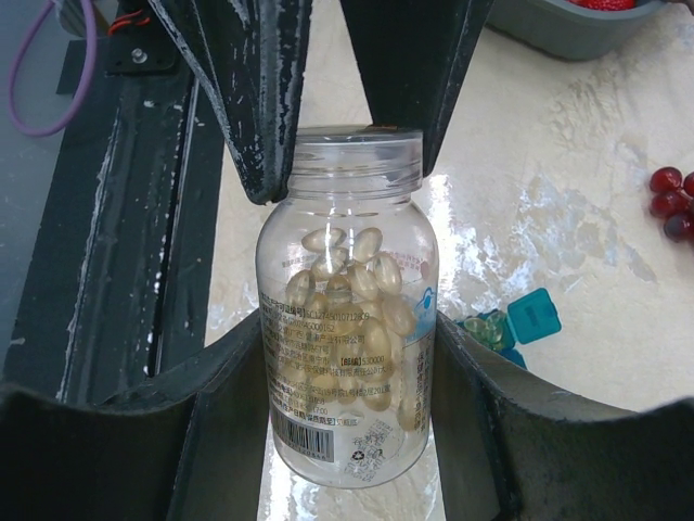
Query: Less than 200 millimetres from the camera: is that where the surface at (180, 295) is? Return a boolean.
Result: False
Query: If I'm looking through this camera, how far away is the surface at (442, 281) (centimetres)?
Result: 32.3
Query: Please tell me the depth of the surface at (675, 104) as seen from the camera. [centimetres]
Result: 35.7
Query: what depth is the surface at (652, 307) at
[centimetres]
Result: 30.5
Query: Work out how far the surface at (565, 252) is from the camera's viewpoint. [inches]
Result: 12.7
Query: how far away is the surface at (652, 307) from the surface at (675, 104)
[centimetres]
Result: 18.4
